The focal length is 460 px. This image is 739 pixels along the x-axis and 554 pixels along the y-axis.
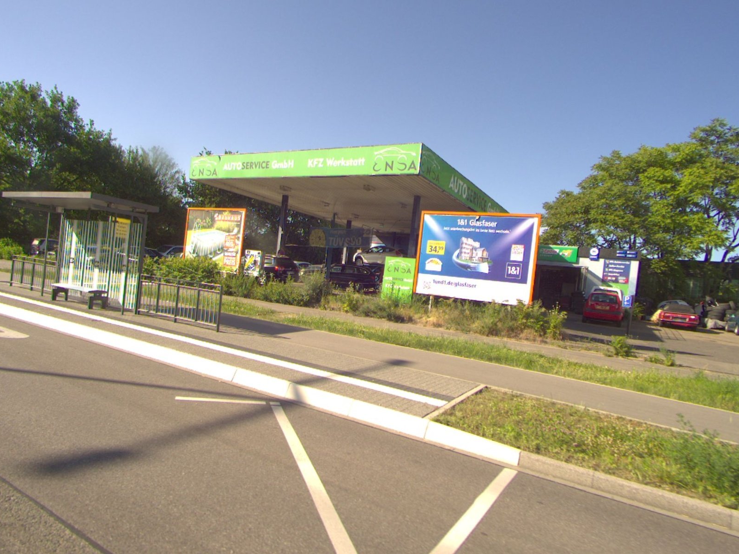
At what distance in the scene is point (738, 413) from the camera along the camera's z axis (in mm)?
7307

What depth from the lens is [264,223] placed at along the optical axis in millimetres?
50223

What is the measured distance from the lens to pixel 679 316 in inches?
934

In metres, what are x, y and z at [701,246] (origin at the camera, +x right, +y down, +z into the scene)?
(25.96, -2.26, 36.40)

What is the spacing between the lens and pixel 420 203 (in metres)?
22.7

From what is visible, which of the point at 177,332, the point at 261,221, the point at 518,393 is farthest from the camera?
the point at 261,221

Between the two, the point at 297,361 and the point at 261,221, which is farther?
the point at 261,221

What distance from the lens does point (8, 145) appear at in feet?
107

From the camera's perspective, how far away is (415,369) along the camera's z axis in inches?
314

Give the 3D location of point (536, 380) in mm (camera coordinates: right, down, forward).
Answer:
(2943, 1751, 8063)

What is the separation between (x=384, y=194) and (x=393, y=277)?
6.73m

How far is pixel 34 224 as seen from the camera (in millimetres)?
32243

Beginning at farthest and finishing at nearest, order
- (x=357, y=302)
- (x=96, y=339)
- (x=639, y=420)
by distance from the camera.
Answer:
(x=357, y=302) → (x=96, y=339) → (x=639, y=420)

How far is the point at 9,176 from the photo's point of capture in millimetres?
33748

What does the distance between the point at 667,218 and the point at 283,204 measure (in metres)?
27.0

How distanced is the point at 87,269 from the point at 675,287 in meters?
37.7

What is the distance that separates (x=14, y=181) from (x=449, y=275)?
40.1 m

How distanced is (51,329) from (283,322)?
5410 millimetres

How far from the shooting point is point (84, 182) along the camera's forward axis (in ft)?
124

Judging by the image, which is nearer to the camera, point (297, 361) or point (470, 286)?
point (297, 361)

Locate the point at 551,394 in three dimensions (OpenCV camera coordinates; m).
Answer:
(2.82, 1.76, 7.10)

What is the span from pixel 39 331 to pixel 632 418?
10432 millimetres

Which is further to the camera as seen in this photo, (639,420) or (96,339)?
(96,339)
